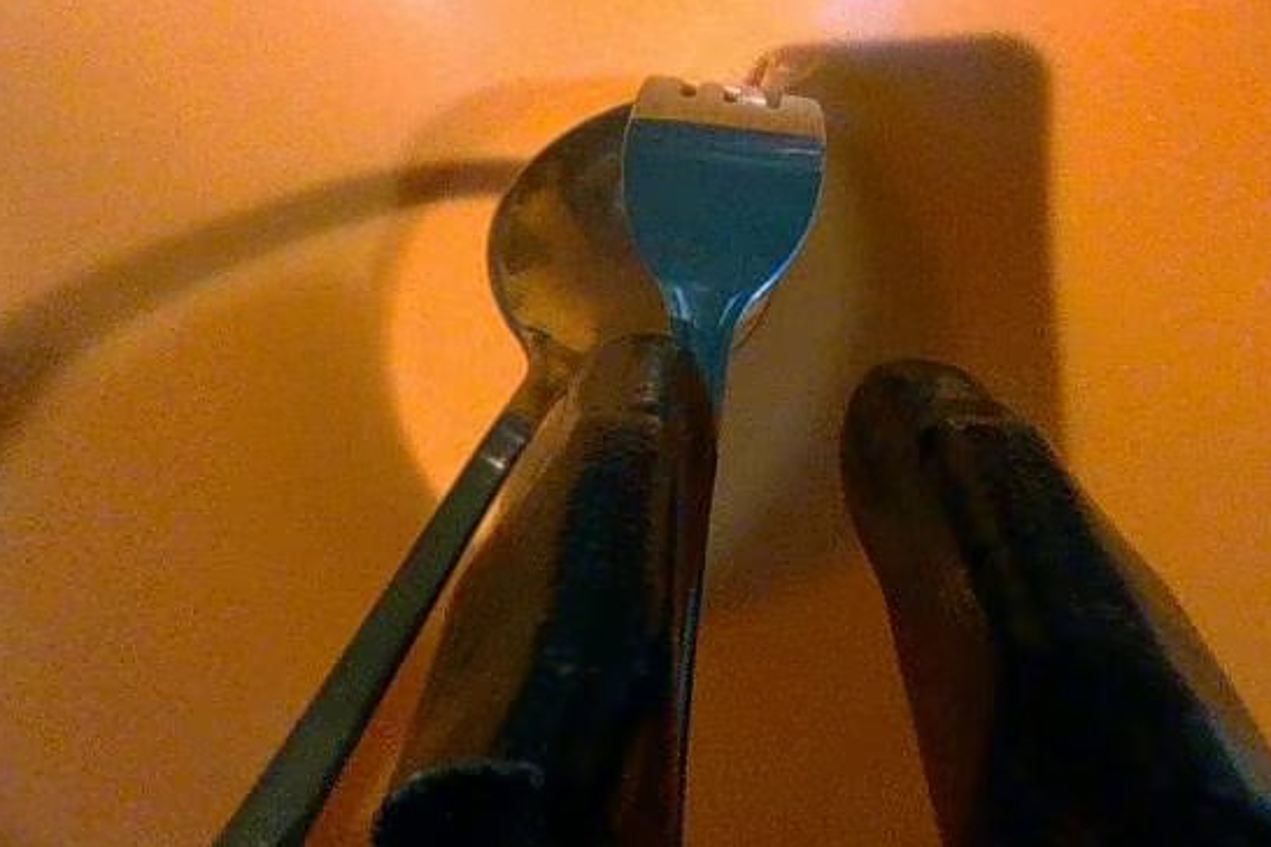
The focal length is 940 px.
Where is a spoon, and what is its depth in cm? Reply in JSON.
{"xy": [545, 271], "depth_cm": 14.1}
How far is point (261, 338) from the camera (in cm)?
13.1
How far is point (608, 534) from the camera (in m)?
0.065
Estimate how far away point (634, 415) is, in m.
0.079
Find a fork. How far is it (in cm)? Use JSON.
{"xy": [720, 198], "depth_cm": 12.9}
